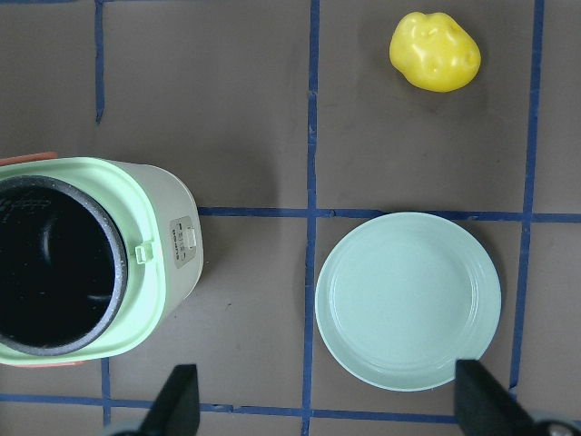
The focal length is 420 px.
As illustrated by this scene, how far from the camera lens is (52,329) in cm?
36.6

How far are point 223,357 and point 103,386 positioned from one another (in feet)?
0.512

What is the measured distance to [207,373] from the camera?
50.9 cm

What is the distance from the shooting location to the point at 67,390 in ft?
1.707

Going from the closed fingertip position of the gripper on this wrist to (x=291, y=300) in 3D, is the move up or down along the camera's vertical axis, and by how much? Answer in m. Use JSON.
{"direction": "down", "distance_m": 0.040}

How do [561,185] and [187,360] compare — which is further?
[187,360]

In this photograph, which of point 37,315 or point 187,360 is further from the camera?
point 187,360

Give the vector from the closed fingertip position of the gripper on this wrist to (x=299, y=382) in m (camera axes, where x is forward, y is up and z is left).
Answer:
(0.344, -0.141, 0.007)

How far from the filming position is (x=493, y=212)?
0.471 metres

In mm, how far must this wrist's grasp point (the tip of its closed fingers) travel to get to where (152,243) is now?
212

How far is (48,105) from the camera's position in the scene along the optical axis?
48.7cm

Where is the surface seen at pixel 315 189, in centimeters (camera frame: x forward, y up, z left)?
(48.0, 3.0, -2.2)

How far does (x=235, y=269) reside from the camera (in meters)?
0.494

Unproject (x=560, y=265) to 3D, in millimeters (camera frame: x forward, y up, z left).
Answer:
(472, -57, -299)

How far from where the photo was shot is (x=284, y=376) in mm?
503

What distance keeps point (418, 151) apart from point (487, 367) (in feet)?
0.867

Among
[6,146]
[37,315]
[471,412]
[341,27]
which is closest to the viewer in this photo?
[471,412]

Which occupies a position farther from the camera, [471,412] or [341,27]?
[341,27]

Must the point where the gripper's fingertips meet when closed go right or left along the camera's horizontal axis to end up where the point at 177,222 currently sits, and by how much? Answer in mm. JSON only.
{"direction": "left", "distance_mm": 120}

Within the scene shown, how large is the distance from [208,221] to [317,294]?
0.152 meters

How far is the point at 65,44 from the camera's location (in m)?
0.480

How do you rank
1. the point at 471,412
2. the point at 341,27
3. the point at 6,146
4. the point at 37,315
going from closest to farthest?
the point at 471,412
the point at 37,315
the point at 341,27
the point at 6,146

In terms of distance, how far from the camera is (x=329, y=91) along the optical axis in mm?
469

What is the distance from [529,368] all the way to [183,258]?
0.411 m

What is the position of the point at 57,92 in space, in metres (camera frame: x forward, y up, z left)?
(0.485, 0.143, 0.277)

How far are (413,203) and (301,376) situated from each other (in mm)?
244

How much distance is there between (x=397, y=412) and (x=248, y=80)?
1.396 ft
